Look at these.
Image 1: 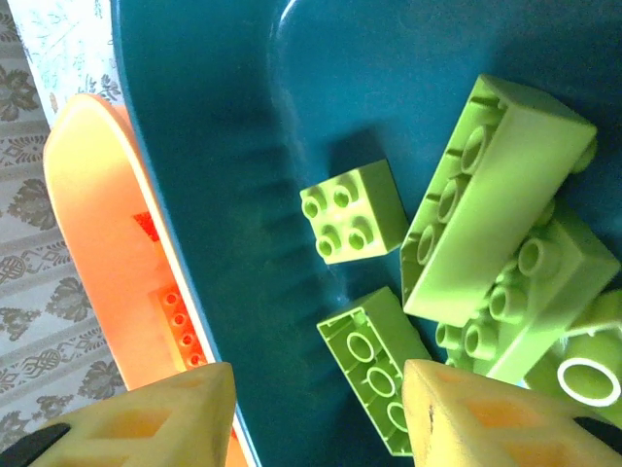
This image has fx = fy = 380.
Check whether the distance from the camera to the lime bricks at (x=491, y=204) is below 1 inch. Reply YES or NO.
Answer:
NO.
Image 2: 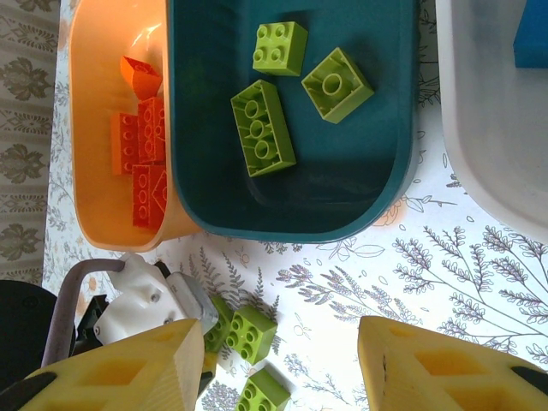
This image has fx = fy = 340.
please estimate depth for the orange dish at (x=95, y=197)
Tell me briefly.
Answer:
Around 13.7 inches.
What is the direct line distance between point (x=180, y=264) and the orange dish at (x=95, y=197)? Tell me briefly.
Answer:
Just about 4.5 inches.
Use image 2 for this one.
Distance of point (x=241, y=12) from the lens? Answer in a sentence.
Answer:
That's 10.7 inches.
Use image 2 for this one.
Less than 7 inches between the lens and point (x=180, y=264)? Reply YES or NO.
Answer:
NO.
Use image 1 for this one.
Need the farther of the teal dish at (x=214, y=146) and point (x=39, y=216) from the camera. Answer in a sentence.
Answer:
It would be point (x=39, y=216).
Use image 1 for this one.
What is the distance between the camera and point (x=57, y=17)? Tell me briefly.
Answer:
Close to 12.4 inches.
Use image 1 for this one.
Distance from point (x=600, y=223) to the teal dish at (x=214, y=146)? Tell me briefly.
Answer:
roughly 5.2 inches
